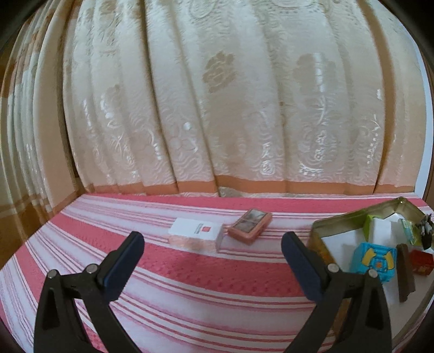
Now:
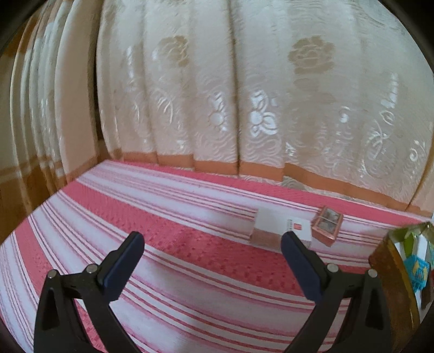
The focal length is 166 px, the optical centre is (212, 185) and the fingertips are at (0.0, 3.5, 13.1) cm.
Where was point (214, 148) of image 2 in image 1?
[153, 174]
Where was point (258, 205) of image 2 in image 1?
[184, 215]
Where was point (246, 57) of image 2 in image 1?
[158, 95]
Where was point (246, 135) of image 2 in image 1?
[173, 159]
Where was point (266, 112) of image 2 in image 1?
[182, 136]
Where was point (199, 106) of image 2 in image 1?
[135, 142]
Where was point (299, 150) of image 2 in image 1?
[226, 161]
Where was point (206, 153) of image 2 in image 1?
[149, 179]
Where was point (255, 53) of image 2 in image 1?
[163, 90]
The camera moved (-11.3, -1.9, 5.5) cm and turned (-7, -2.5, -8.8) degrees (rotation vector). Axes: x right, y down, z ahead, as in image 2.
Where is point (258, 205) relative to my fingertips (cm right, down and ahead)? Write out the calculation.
Same point in image 1: (184, 215)
Lens distortion: small
With the camera's turn undone = (184, 215) rotated by (7, 2.5, 8.8) degrees = (189, 190)
Disparity in x = 189 - 258 = -69 px
Pixels from centre = 189 - 212 = -23 px
Depth = (focal length × move right - pixels from centre × move ahead) / disparity = (166 × (-11.3) - (-23) × 5.5) / (-69) = (-1875.8 - (-126.5)) / (-69) = -1749.3 / (-69) = 25.4 cm
Right of the camera ≈ 7.4 cm
Down from the camera ≈ 3.1 cm
From the fingertips = (right, down, depth) - fingertips = (7.4, 3.1, 25.4) - (0.0, 3.5, 13.1) = (7.4, -0.4, 12.3) cm
Between the fingers? no
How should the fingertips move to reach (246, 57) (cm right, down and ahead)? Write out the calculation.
Same point in image 1: (158, 95)
Lens distortion: too large to triangulate
Depth ≈ 19.3 cm
Right of the camera ≈ 5.2 cm
Down from the camera ≈ -19.6 cm
From the fingertips = (right, down, depth) - fingertips = (5.2, -19.6, 19.3) - (0.0, 3.5, 13.1) = (5.2, -23.1, 6.2) cm
Between the fingers? no
